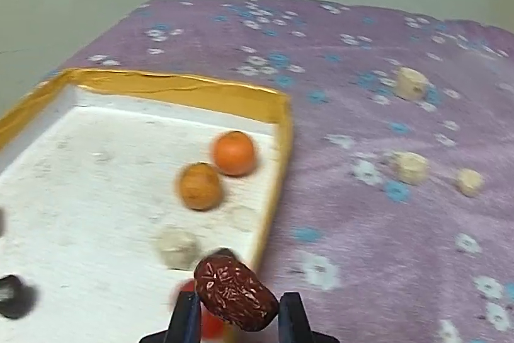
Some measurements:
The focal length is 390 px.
If a cloth were dragged sideways across the view toward the left, which would be the final one it met, the wrinkled red date or the dark fruit at pixel (11, 297)?
A. the wrinkled red date B. the dark fruit

B. the dark fruit

Which way would a fan aimed from the wrinkled red date at the dark fruit at pixel (11, 297) push the air, left or right as seen by the camera?
A. right B. left

B. left

Which would a lidar pulse from the camera bounce back from later: the wrinkled red date or the dark fruit at pixel (11, 297)?
A. the wrinkled red date B. the dark fruit

B. the dark fruit

